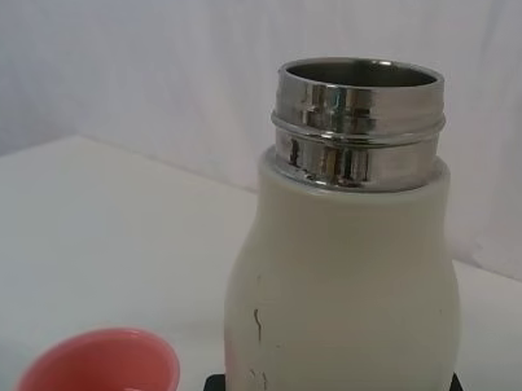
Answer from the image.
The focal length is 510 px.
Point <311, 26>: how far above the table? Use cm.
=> ~19.1 centimeters
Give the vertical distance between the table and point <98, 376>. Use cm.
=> ~6.3 centimeters
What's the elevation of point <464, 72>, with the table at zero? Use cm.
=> ~17.2 centimeters
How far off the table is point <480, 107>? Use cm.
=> ~14.6 centimeters
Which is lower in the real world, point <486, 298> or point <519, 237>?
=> Point <486, 298>
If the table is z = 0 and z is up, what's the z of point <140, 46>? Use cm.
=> ~14.9 centimeters
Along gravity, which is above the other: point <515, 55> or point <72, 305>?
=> Point <515, 55>
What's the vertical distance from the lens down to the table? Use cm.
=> ~25.0 centimeters
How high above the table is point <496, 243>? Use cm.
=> ~3.2 centimeters
